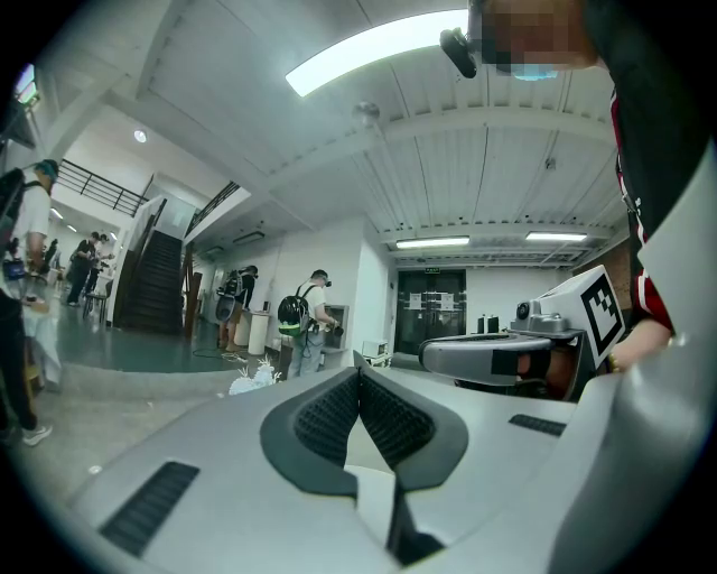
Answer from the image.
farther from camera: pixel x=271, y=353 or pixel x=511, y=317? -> pixel x=511, y=317
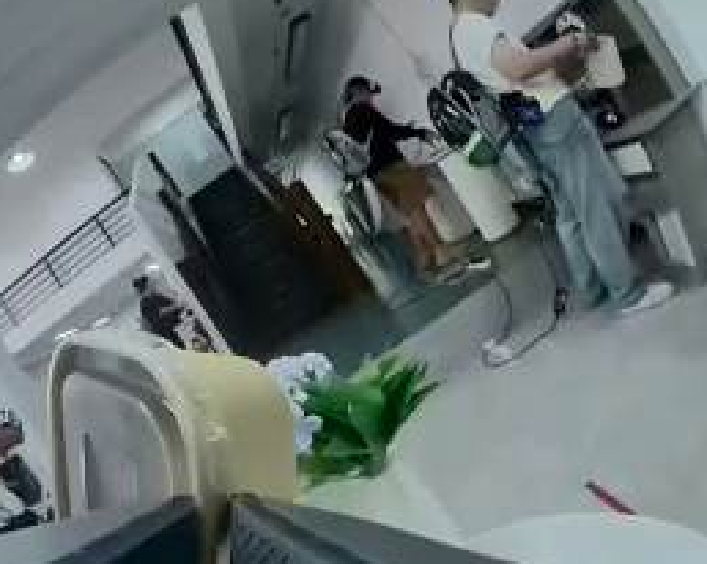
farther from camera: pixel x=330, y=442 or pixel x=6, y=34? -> pixel x=6, y=34
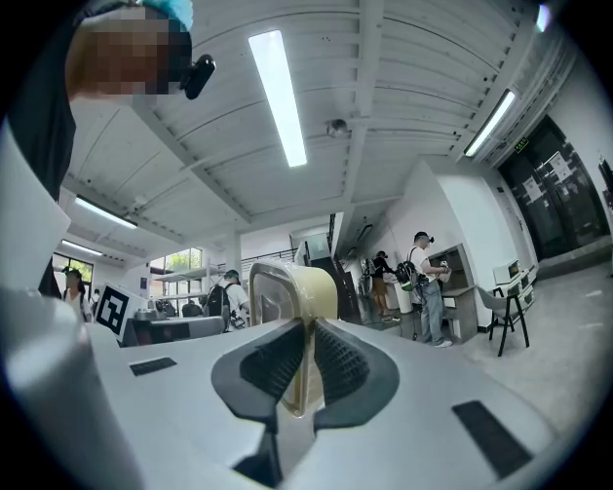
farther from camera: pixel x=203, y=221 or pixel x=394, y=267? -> pixel x=394, y=267
